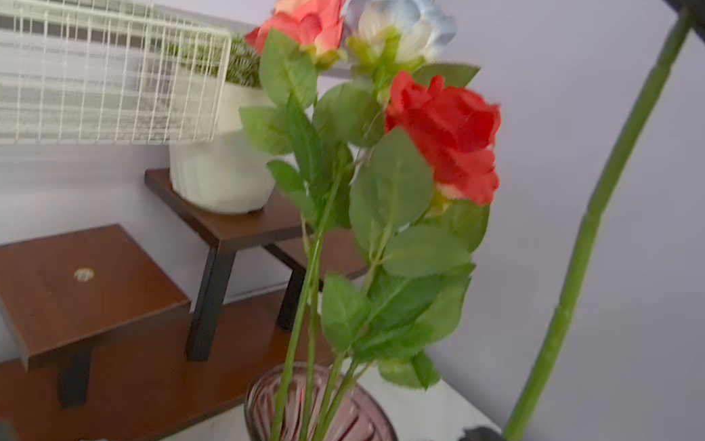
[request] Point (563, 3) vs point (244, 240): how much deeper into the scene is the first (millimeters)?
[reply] 199 mm
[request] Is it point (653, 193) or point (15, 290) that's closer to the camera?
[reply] point (15, 290)
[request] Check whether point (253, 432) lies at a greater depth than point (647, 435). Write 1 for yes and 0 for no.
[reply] 0
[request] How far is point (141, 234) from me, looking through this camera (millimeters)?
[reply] 527 mm
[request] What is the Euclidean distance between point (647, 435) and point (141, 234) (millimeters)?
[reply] 626 mm
